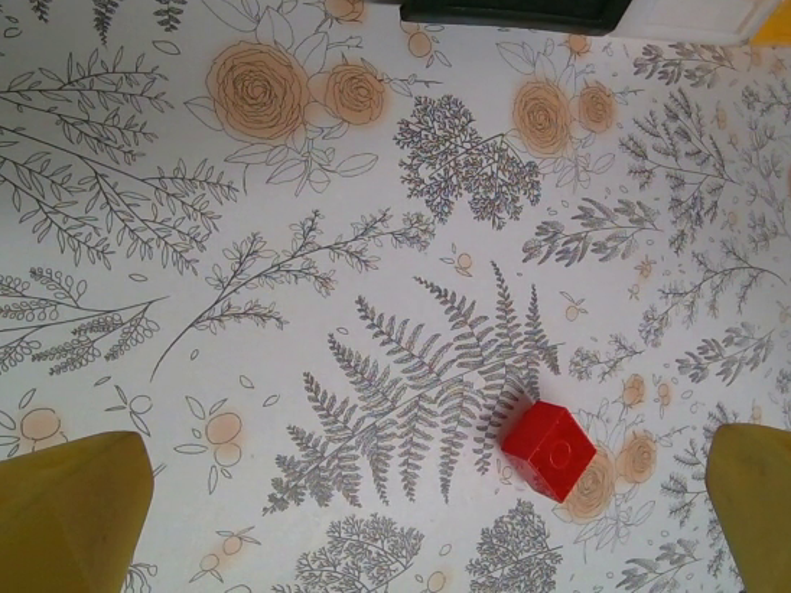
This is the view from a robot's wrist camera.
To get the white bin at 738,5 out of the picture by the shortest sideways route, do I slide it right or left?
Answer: right
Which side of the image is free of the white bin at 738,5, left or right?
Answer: left
